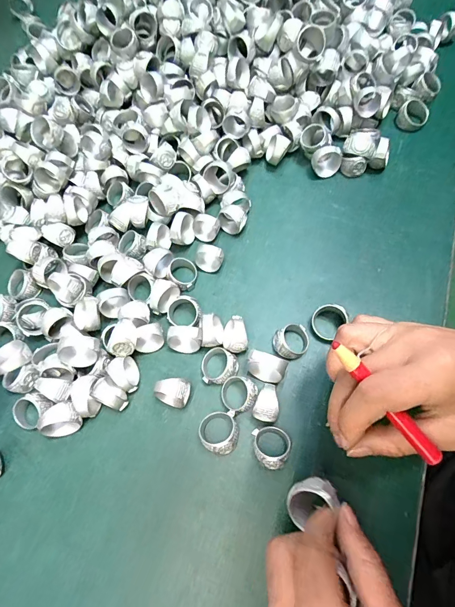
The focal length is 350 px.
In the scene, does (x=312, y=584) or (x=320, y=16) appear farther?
(x=320, y=16)

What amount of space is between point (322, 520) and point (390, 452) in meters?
0.05

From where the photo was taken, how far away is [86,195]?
0.31 m

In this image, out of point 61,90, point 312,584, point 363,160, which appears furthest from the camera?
point 61,90

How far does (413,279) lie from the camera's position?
0.910 feet

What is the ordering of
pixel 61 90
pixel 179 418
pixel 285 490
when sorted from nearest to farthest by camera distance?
pixel 285 490 → pixel 179 418 → pixel 61 90

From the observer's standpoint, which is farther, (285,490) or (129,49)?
(129,49)

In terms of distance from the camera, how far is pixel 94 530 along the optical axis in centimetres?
22.8

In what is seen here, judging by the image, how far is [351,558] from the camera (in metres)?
0.16

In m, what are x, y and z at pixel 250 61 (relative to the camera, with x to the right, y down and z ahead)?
(0.022, -0.225, 0.323)

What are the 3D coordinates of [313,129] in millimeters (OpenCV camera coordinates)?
(79, -158, 315)

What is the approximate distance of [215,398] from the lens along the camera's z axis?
0.25 meters

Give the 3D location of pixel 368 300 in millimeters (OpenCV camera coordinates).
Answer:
(112, -2, 274)

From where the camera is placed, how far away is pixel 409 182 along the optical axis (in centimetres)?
31.6

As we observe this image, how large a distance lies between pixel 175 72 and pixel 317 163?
0.532 ft

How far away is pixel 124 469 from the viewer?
0.24 meters

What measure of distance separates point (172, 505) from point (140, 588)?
49mm

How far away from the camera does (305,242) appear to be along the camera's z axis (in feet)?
0.99

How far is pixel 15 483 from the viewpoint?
243mm

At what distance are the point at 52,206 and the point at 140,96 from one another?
0.14 meters

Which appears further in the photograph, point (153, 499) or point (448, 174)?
point (448, 174)

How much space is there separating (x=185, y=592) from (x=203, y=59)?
0.41 m

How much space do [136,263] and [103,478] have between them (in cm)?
15.9
